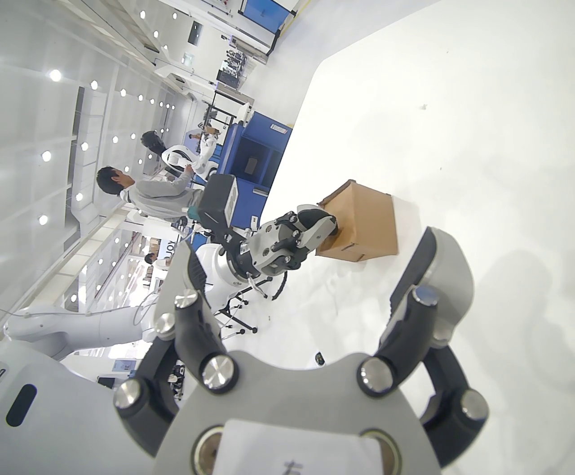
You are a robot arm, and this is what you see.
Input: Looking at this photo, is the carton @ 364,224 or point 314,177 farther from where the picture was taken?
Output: point 314,177
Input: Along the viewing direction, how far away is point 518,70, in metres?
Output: about 0.206 metres
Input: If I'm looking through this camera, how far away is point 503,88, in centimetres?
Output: about 21.7 centimetres
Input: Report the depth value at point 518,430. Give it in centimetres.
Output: about 14.4 centimetres
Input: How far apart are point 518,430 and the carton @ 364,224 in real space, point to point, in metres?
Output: about 0.223 metres
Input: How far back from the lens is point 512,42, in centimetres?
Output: about 21.4 centimetres
